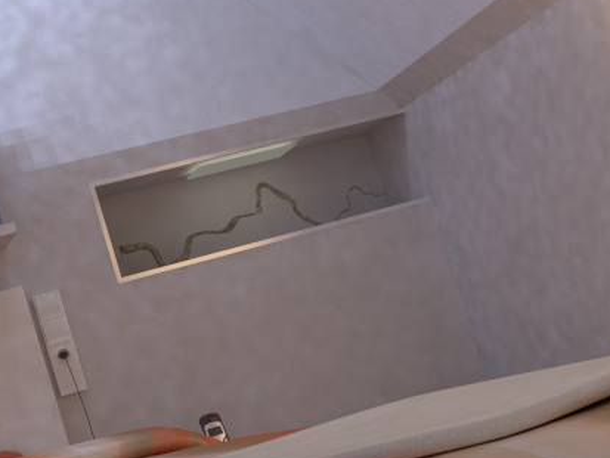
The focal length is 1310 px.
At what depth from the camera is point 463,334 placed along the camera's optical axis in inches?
159

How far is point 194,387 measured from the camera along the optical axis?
12.2 ft

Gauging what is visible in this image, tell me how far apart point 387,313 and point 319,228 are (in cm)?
33

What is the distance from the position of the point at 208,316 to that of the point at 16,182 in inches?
26.1

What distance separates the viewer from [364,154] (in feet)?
14.4

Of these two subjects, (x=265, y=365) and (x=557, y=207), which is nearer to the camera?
(x=557, y=207)

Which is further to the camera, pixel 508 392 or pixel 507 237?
pixel 507 237

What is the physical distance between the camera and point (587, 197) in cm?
336

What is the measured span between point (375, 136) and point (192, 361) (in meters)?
1.06

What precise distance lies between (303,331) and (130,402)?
56cm

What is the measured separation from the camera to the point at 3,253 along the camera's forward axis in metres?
3.59

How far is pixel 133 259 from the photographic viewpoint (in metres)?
4.03

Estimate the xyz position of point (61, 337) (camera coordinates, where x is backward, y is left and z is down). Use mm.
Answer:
(-3581, 674, 299)

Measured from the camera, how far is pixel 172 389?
368 centimetres

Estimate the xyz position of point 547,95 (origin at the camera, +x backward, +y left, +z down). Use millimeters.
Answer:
(-3418, -611, -334)

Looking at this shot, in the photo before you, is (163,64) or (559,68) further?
(163,64)

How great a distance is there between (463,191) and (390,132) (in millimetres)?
424

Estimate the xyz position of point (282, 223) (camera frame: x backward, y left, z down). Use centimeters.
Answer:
(-423, 7, -1)

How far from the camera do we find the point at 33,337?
3474 mm

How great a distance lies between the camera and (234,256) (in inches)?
151

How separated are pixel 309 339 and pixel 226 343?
0.26 meters

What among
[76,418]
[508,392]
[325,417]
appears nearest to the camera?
[508,392]

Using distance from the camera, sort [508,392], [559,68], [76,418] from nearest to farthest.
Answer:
[508,392]
[559,68]
[76,418]
